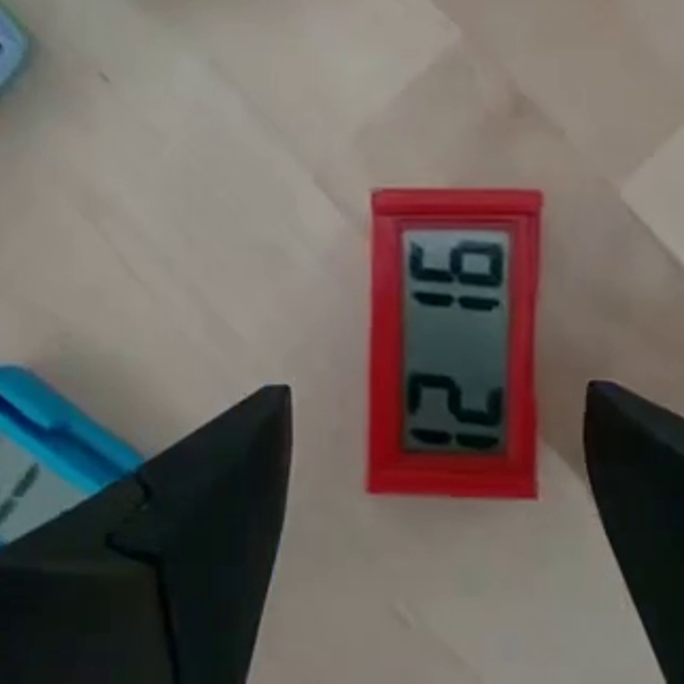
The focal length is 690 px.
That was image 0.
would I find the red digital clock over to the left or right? Right
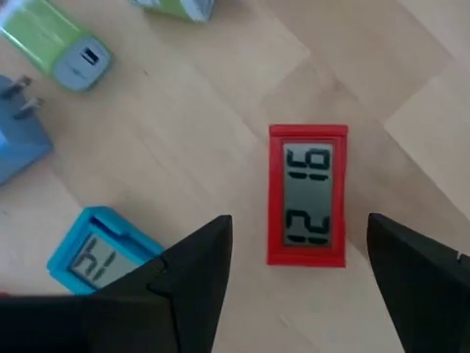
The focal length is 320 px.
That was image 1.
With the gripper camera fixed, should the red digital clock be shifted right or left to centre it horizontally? Left
